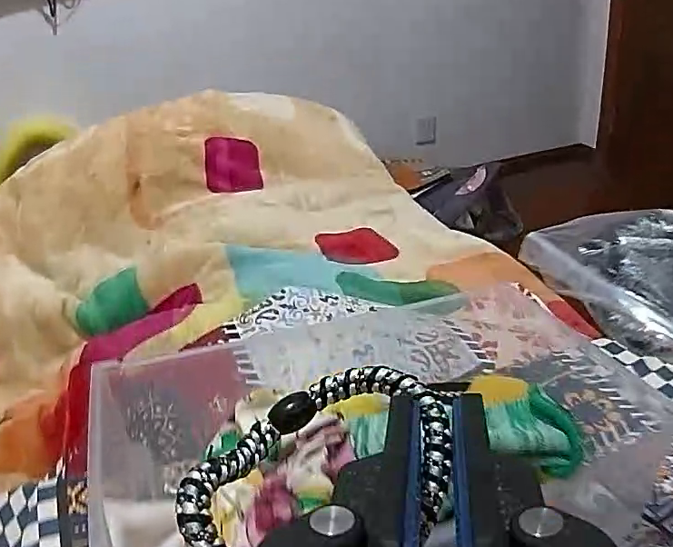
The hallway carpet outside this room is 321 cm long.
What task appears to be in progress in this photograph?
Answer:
The gripper appears to be picking up or placing an item at a translucent container.
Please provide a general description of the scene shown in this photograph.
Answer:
The photograph shows an indoor room with a pale wall and a large, colourful quilt piled up in the middle of the view. In the foreground, a dark gripper is positioned over a translucent container and holds a braided cord, with patterned fabrics nearby.
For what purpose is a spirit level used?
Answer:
A spirit level is used to check whether a surface is horizontal or vertical.
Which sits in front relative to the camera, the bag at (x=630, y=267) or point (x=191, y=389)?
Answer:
bag at (x=630, y=267)
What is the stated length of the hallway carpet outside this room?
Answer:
The hallway carpet is stated to be 321 cm long.
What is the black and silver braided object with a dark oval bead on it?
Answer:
It appears to be a braided cord or strap.
